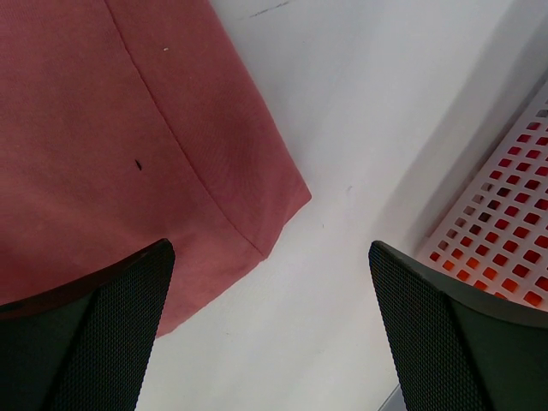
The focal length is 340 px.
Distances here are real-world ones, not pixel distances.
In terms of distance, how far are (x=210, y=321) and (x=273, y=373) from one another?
88mm

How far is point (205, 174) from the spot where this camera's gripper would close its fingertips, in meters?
0.046

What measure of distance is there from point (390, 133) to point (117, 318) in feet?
0.585

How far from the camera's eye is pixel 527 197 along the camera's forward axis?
0.215 m

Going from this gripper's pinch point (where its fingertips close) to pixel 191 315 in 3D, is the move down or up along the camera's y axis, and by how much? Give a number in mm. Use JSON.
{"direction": "down", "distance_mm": 45}

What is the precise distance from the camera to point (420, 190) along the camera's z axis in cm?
24.4

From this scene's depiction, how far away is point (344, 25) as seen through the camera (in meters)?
0.163

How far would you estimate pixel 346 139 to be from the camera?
193 millimetres

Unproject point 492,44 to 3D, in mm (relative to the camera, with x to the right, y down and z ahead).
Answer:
(141, -104, 215)

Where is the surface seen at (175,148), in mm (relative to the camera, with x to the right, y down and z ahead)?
(-44, -25, 149)

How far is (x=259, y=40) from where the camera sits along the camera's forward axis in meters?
0.148

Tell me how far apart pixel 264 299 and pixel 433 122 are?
0.528 ft

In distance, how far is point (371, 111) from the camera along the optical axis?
192mm

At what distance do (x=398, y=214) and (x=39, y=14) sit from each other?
0.741 ft

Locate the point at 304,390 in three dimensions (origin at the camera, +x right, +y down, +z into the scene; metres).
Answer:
(0.025, 0.160, 0.288)

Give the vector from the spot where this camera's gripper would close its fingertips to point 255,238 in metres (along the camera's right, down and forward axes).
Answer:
(-0.008, 0.000, 0.037)

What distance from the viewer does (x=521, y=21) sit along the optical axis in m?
0.219

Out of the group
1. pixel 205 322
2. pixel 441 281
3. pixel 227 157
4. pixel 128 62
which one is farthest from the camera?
pixel 205 322

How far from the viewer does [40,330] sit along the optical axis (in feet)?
0.215

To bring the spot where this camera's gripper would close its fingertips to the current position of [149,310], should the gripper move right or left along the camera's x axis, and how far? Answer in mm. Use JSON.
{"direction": "left", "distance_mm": 43}

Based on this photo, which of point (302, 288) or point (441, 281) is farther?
point (302, 288)

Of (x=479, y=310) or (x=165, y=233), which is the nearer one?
(x=479, y=310)

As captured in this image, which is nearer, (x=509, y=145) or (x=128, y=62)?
(x=128, y=62)

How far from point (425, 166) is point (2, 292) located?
0.247 metres

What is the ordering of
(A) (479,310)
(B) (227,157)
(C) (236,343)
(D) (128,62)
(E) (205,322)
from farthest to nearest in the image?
(C) (236,343) → (E) (205,322) → (B) (227,157) → (D) (128,62) → (A) (479,310)

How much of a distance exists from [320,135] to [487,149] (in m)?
0.162

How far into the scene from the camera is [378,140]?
0.671 feet
